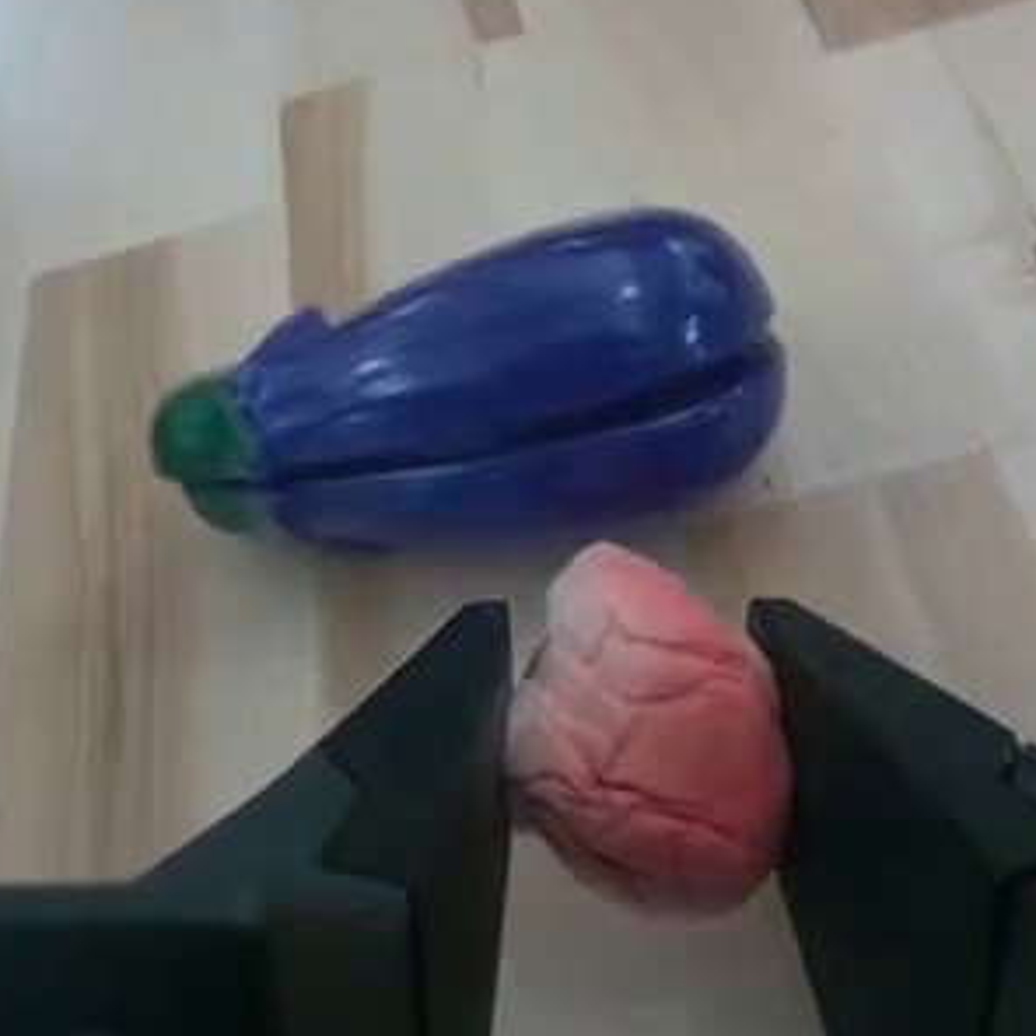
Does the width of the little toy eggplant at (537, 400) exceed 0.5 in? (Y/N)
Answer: Y
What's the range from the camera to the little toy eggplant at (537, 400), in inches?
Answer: 4.6 in
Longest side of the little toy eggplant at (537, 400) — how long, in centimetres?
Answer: 6.9 cm
